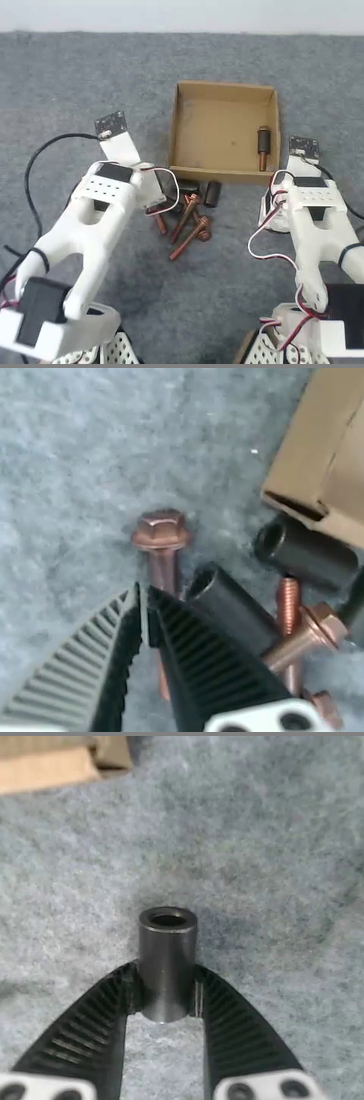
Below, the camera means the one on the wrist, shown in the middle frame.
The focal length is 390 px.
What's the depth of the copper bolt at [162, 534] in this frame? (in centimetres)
Roughly 13.0 cm.
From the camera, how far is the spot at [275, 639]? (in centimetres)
Looks like 14.4 cm.
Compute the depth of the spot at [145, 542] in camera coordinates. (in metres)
Close to 0.130 m.
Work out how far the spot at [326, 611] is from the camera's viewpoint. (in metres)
The camera is 0.140 m from the spot at [326, 611].
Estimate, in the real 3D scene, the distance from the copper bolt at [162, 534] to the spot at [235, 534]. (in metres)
Roughly 0.031 m in a straight line.
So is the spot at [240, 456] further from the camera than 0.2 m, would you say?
no
